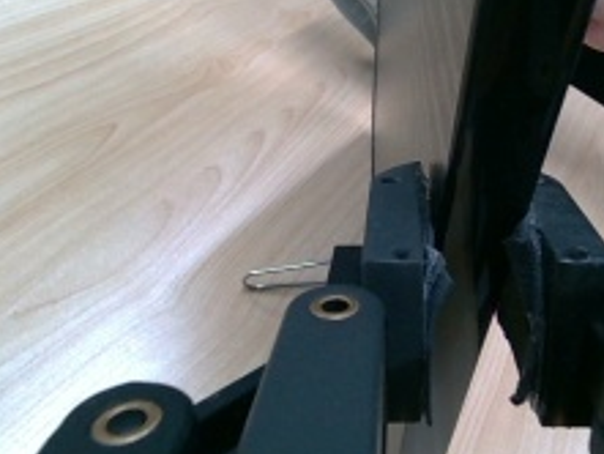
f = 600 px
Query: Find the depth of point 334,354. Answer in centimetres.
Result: Maybe 6.7 cm.
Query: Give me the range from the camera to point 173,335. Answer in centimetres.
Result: 30.2 cm from the camera.
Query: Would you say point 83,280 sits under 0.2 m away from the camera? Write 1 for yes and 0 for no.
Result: 0
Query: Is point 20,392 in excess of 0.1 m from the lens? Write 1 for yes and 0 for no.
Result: 1
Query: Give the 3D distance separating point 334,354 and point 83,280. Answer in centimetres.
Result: Approximately 26.5 cm.
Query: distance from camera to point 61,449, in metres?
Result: Roughly 0.061 m from the viewpoint.
